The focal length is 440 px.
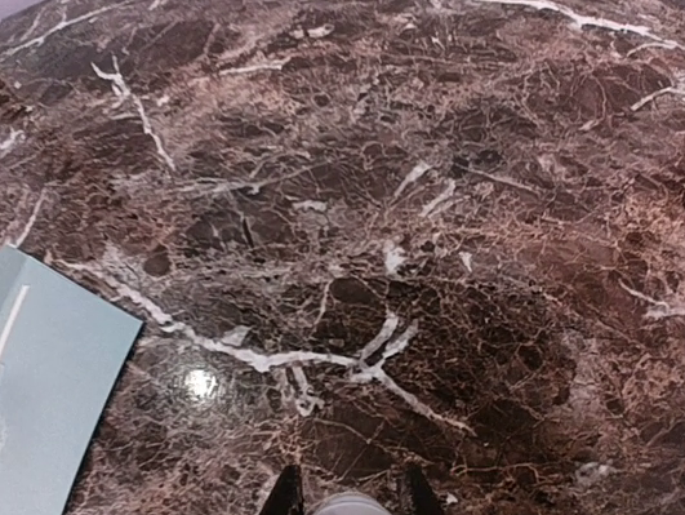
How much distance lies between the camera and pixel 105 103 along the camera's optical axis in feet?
0.884

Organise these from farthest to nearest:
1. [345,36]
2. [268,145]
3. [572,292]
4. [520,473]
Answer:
[345,36] > [268,145] > [572,292] > [520,473]

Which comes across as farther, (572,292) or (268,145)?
(268,145)

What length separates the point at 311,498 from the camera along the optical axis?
150mm

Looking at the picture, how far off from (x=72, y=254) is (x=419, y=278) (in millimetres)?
189

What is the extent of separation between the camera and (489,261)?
178 mm

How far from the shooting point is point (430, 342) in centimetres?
16.8

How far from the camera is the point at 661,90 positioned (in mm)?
199

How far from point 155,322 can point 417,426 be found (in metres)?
0.125

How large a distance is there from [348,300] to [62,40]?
1.268 ft

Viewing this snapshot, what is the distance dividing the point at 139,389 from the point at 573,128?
24.4 cm

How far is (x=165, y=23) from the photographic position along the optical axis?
29.8cm

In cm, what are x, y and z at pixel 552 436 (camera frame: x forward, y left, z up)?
(14.5, -7.9, -6.8)

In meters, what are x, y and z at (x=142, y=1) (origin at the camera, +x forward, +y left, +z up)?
(0.326, 0.181, 0.230)

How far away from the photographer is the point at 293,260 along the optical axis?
0.634 feet

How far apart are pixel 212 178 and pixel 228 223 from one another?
3.1 cm

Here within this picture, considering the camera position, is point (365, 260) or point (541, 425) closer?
point (541, 425)

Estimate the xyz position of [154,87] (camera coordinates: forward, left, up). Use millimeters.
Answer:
(265, 127, 114)

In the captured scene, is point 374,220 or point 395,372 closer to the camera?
point 395,372

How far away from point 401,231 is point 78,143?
226 mm

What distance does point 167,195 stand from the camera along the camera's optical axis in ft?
0.728

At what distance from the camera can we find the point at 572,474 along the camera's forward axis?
0.137 m

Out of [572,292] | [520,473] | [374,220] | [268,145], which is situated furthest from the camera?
[268,145]
